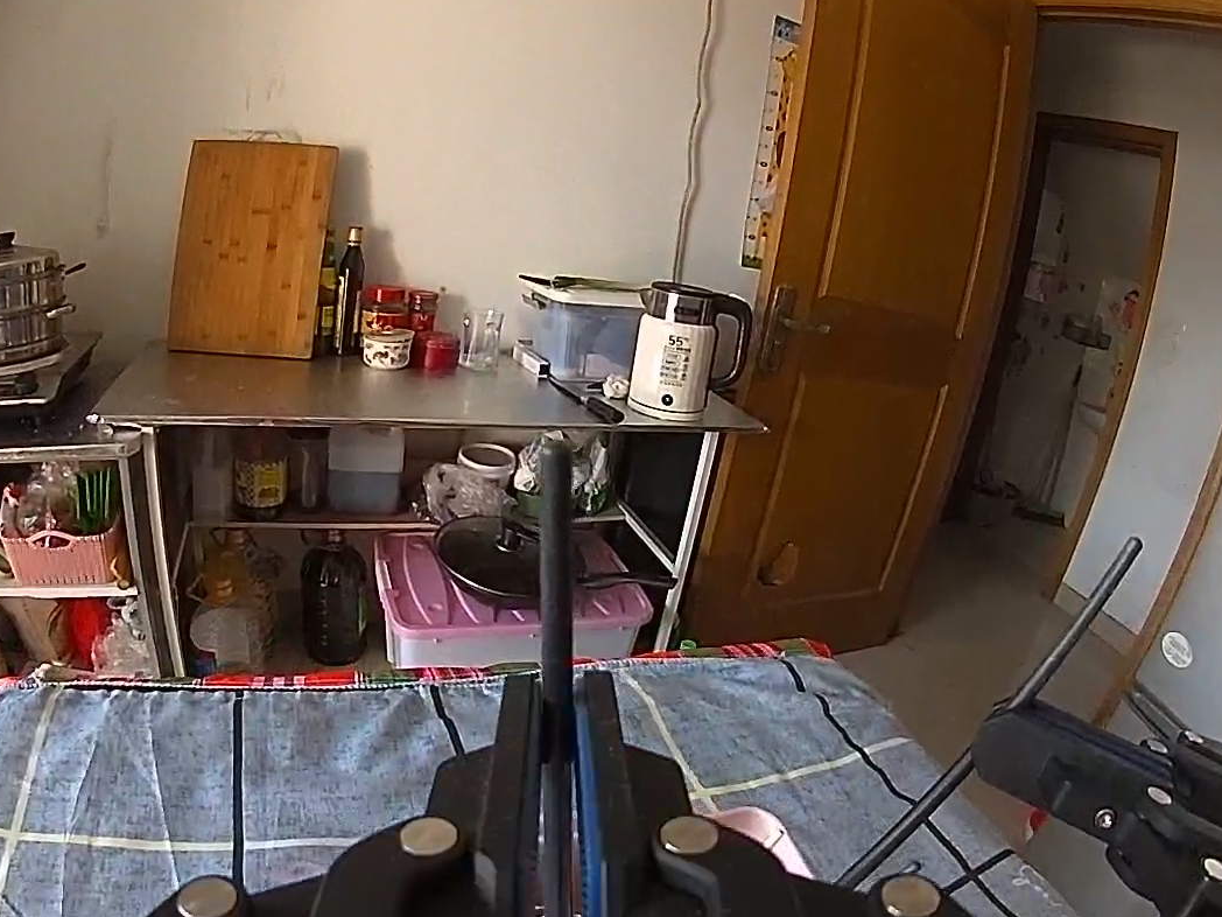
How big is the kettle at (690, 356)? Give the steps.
Actual size: about 24.0 cm
Edges: (682, 417), (701, 287)
Size in the image = sqrt((701 - 682)^2 + (417 - 287)^2) = 131 px
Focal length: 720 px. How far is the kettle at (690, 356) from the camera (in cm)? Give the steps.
Distance from the camera = focal length * actual size / size in the image = 720 * 24.0 / 131 = 131.9 cm
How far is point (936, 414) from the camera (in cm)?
169.3
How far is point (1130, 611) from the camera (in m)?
2.128
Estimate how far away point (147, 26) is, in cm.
104.1
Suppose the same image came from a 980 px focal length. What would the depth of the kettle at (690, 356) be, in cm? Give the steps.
Distance from the camera = focal length * actual size / size in the image = 980 * 24.0 / 131 = 179.5 cm
